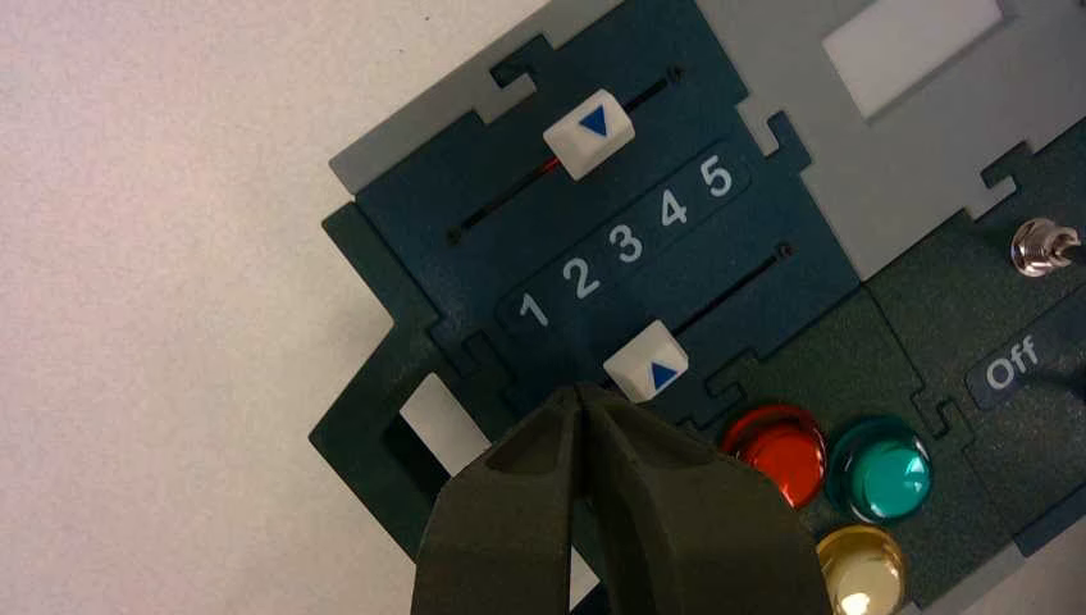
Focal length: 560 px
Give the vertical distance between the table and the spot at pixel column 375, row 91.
approx. 0.0cm
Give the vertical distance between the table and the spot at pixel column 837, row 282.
approx. 8.7cm
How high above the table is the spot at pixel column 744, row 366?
approx. 8.8cm
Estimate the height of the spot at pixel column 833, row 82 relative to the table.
approx. 8.6cm
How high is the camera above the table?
approx. 22.9cm
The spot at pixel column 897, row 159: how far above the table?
approx. 8.6cm
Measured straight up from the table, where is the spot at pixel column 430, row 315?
approx. 8.7cm
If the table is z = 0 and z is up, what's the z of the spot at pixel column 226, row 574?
approx. 0.0cm
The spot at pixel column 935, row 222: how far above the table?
approx. 8.7cm
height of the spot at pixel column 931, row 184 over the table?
approx. 8.7cm
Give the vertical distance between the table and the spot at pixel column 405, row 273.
approx. 8.7cm
